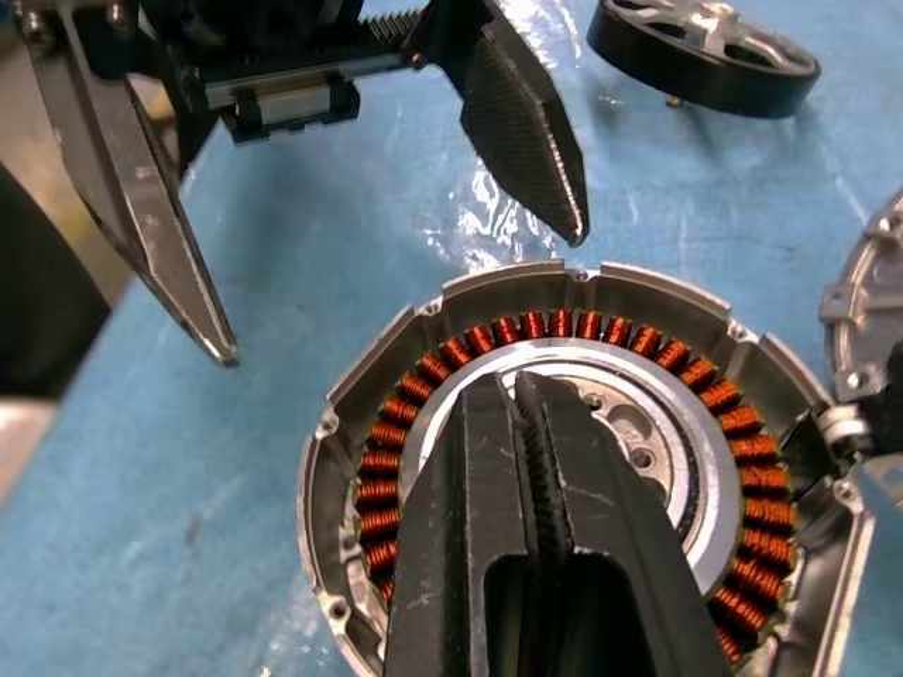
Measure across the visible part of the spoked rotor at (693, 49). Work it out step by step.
Actual size ≈ 8.2 cm
Edges: (591, 23), (814, 81)
Size in the image = √((814 − 591)² + (81 − 23)²) = 230 px
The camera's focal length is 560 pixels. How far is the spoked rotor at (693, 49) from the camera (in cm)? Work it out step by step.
Depth = focal length × actual size ÷ size in the image = 560 × 8.2 ÷ 230 = 20.0 cm
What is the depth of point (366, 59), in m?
0.15
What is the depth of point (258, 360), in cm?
17.1
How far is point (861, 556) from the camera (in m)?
0.08
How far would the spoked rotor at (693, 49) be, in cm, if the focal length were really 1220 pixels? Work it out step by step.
Depth = focal length × actual size ÷ size in the image = 1220 × 8.2 ÷ 230 = 43.5 cm
